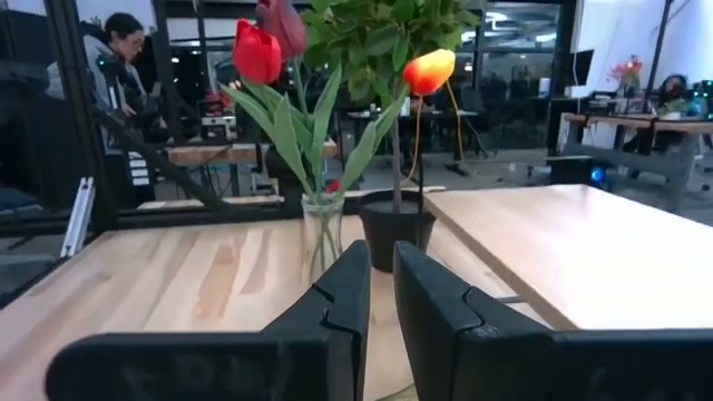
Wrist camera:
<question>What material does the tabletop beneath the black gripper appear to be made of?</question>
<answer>The tabletop appears to be made of wood.</answer>
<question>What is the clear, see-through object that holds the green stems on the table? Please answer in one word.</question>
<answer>Vase</answer>
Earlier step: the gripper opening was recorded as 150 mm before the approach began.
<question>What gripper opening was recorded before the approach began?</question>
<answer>The recorded gripper opening was 150 mm.</answer>
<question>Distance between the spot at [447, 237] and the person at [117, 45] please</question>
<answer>83.4 in</answer>
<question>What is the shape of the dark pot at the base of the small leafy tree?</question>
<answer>Round, tapering towards the bottom</answer>
